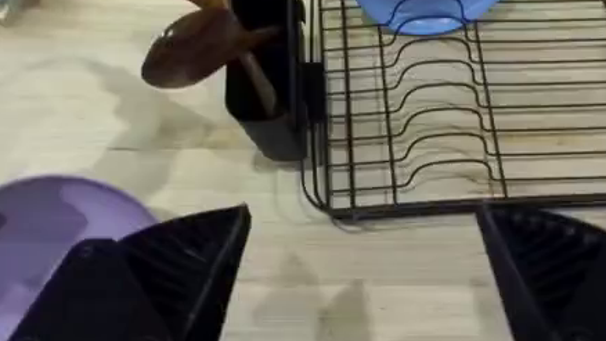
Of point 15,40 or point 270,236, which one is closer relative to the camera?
point 270,236

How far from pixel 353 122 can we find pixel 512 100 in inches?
6.83

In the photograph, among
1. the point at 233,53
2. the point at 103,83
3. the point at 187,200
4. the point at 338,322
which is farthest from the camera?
the point at 103,83

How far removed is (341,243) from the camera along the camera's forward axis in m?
0.485

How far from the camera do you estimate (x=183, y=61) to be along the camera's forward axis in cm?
31.2

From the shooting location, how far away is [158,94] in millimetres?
562

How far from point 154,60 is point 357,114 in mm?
264

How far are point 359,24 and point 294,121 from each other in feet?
0.695

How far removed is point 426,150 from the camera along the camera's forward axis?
0.510 metres

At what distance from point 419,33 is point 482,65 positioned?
78mm

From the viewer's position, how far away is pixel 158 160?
53.3 centimetres

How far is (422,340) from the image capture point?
44.7 centimetres

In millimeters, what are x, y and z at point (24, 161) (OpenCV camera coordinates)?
(-280, -9, 545)

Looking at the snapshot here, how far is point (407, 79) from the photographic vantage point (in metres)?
0.541

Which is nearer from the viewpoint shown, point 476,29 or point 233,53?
point 233,53

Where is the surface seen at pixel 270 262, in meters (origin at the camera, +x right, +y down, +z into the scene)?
(-0.030, 0.087, 0.485)

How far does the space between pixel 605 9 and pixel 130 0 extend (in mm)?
554

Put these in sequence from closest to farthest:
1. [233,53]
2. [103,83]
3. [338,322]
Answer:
[233,53]
[338,322]
[103,83]

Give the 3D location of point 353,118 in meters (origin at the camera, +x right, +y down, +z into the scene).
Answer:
(0.053, -0.054, 0.527)

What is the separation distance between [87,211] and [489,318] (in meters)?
0.355

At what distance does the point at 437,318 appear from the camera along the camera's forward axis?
45.2 cm

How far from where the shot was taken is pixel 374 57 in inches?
21.79

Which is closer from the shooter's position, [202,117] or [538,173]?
[538,173]
